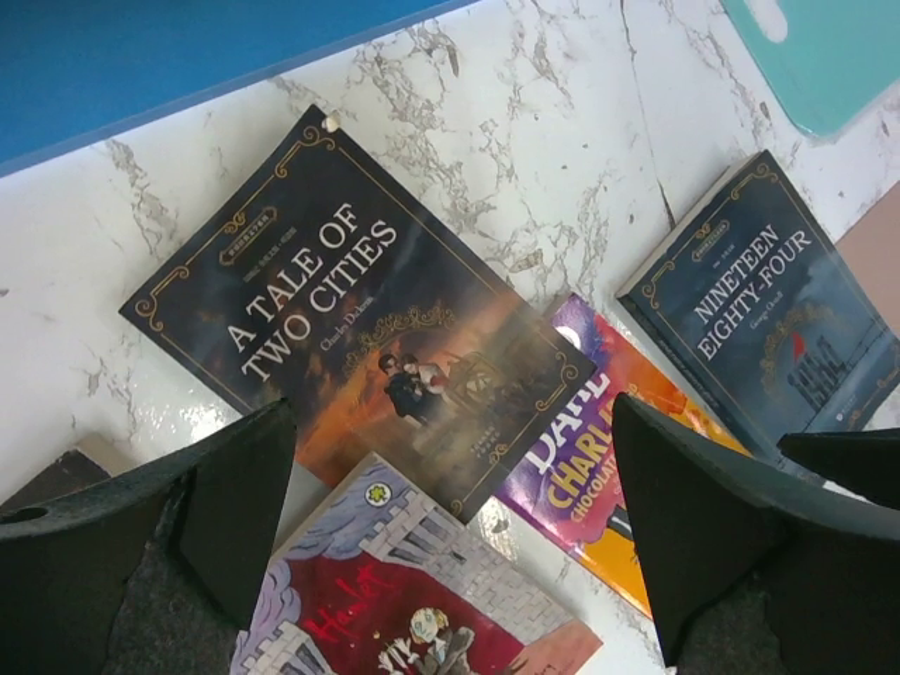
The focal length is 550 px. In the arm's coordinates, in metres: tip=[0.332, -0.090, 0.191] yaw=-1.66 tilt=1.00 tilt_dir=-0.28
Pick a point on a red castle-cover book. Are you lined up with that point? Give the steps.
Red castle-cover book: pixel (408, 591)
Where the gripper would land, going straight down: (377, 399)
Gap right in the image ~ 0.016 m
Gap up in the image ~ -0.100 m
Image right, in the arm's axes = (cos(yaw), sin(yaw)) = (cos(-1.66), sin(-1.66)) = (-0.089, -0.996)
Image up, in the arm's axes = (-sin(yaw), cos(yaw)) = (0.996, -0.089)
Move = gap right * image right + gap up * image up = 0.016 * (-0.089, -0.996) + (-0.100) * (0.996, -0.089) = (-0.101, -0.007) m
Target = tip + move = (0.332, -0.090) + (-0.101, -0.007) = (0.231, -0.097) m
Distance to move = sqrt((-0.101)**2 + (-0.007)**2) = 0.101 m
Lined up (within 0.02 m)? 0.101 >= 0.02, so no
